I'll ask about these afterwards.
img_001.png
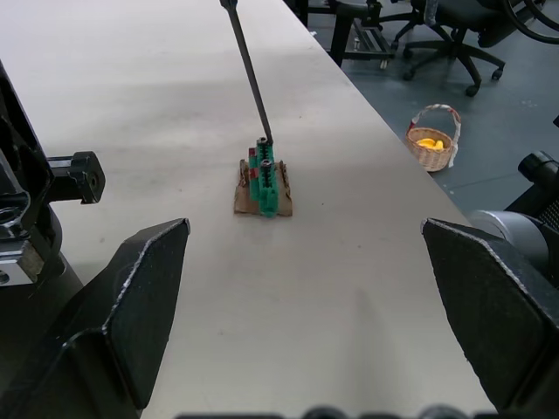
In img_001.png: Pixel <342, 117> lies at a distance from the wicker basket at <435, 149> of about 117 centimeters.
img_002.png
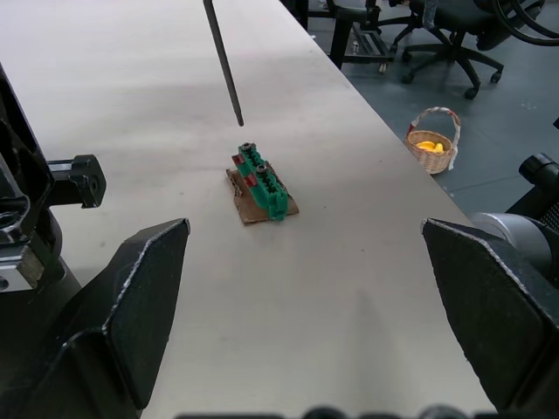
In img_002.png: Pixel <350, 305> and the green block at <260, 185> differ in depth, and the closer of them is pixel <350, 305>.
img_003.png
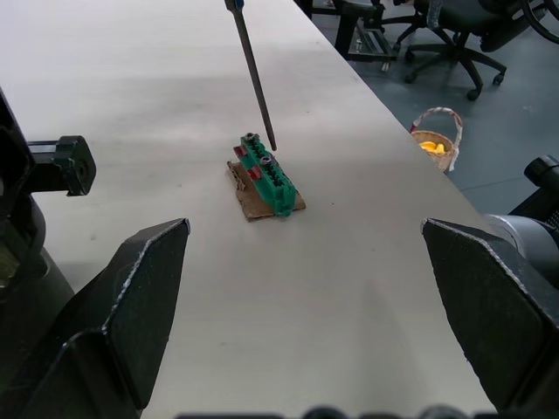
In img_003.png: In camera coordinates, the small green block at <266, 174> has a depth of 15 centimeters.
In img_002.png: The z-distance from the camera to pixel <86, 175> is 9 centimeters.
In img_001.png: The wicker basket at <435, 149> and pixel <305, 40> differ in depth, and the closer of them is pixel <305, 40>.
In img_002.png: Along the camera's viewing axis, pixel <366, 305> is 13 centimeters out.
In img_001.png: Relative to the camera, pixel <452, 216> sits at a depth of 16 centimeters.
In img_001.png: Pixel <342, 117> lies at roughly 23 centimeters from the camera.
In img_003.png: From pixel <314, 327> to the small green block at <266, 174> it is 7 centimeters.
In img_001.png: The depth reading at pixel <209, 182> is 18 centimeters.
